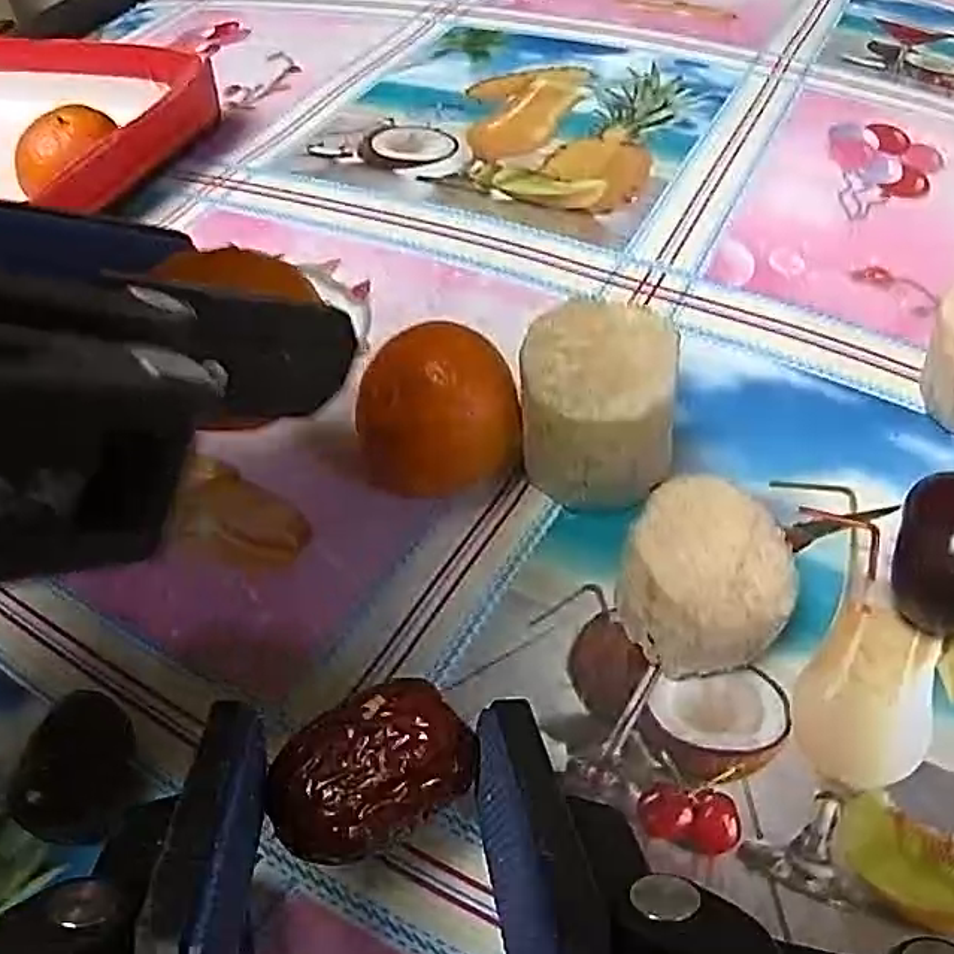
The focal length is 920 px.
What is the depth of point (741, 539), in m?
0.144
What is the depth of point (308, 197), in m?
0.274
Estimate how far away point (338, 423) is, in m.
0.206
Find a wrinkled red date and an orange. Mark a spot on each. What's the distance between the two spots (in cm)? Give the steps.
Wrinkled red date: pixel (368, 769), depth ~ 11.8 cm
Orange: pixel (433, 399), depth ~ 16.8 cm
Gap across the image ~ 5.5 cm
Depth gap = 16.8 - 11.8 = 5.0 cm
Distance = sqrt(gap across the image**2 + depth gap**2) = sqrt(5.5**2 + 5.0**2) = 7.4 cm
